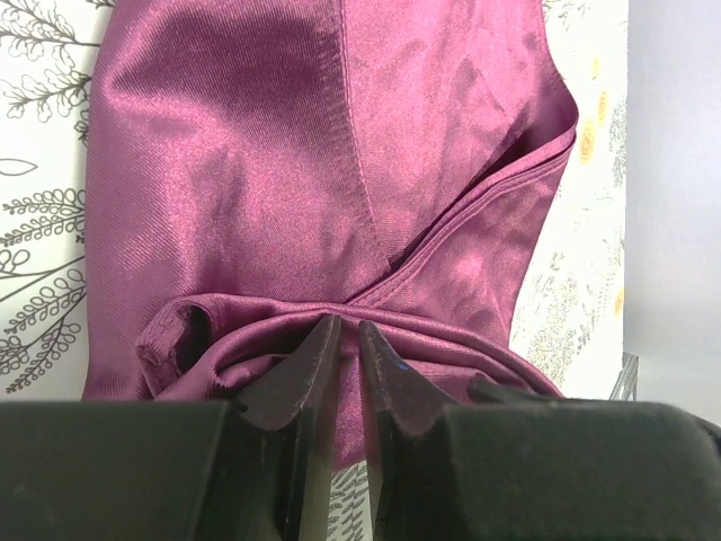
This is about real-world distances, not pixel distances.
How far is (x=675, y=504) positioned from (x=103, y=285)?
4.16 inches

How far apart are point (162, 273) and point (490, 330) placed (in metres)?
0.19

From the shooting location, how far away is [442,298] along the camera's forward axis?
209 mm

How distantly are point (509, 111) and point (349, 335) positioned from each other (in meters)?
0.15

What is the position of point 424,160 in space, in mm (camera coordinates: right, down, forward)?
(30, -47, 183)

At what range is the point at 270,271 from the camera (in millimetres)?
135

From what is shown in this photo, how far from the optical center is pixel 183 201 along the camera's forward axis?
0.354 feet

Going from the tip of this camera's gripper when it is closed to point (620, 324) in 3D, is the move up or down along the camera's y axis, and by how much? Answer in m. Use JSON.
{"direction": "down", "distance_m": 0.040}

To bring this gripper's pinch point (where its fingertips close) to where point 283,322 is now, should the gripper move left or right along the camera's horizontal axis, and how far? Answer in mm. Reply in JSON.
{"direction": "left", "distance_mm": 19}

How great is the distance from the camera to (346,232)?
0.502 ft

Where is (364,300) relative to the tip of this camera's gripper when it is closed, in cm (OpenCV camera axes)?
(0.6, -0.8, 1.6)

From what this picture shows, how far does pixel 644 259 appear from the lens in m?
0.51

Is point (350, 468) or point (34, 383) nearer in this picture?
point (34, 383)

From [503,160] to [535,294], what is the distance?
0.360ft

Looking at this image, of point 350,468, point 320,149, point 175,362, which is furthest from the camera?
point 350,468

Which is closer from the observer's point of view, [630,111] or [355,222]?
[355,222]

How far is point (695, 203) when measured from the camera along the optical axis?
17.50 inches

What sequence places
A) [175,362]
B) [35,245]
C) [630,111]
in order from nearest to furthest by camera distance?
[35,245] → [175,362] → [630,111]

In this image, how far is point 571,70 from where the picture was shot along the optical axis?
0.951ft

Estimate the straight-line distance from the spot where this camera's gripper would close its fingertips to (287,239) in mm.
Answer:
36

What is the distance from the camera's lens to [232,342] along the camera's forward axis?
0.12m

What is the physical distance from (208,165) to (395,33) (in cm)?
9.3

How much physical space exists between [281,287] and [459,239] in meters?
0.11

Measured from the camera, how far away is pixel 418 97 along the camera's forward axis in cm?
17.6

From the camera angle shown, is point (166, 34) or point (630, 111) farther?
point (630, 111)

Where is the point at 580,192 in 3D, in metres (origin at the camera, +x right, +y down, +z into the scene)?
(0.177, -0.064, 0.339)

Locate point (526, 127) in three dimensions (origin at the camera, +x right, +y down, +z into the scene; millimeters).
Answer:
(98, -82, 247)
